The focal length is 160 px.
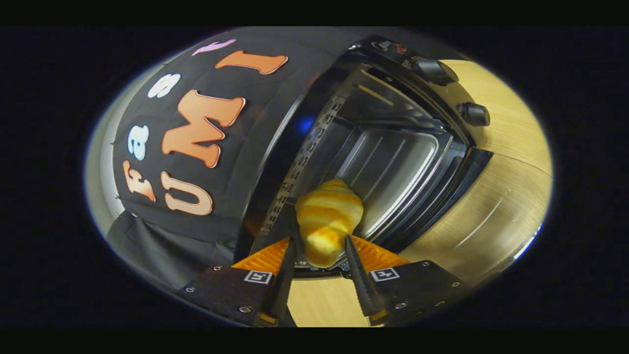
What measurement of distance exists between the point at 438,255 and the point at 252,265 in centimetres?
18.0

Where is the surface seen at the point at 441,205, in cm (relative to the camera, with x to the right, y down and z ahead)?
(13.5, 2.7, 13.8)

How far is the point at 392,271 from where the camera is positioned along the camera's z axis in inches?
2.73

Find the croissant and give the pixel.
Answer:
(328, 221)

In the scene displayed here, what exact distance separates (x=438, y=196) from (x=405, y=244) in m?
0.079

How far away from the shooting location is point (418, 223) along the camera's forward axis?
0.153 metres

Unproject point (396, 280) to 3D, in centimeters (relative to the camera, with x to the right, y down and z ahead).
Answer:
(4.0, 5.7, 6.1)

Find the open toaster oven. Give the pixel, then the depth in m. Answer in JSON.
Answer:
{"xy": [393, 147], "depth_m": 0.179}

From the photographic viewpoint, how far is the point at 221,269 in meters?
0.071

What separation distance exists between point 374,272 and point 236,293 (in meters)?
0.074

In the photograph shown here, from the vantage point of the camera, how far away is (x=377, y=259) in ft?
0.306

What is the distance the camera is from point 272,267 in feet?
0.289

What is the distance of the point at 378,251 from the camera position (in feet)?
0.347

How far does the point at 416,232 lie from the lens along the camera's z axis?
15.7 cm

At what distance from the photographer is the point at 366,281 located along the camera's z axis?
69mm

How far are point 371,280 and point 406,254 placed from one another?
13.5 centimetres
